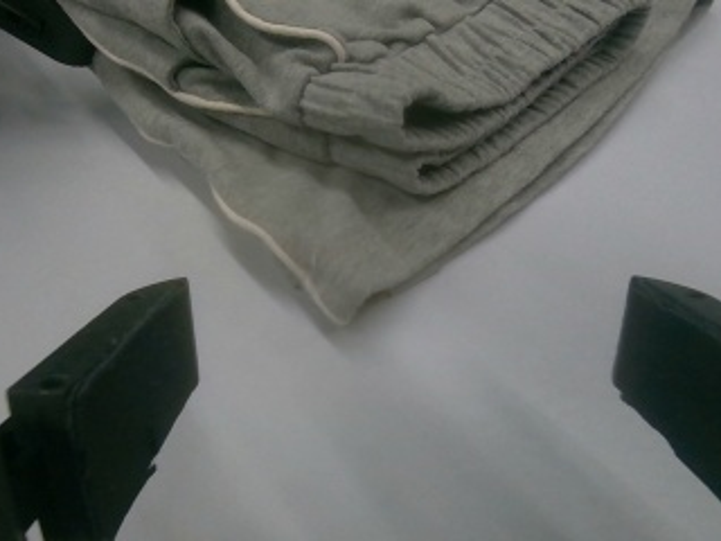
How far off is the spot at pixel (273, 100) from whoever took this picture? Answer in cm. 17.4
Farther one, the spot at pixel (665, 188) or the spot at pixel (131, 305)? spot at pixel (665, 188)
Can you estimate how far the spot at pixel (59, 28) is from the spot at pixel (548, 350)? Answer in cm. 22.4
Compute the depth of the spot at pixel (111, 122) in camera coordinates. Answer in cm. 22.2
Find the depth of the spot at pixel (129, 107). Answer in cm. 20.7
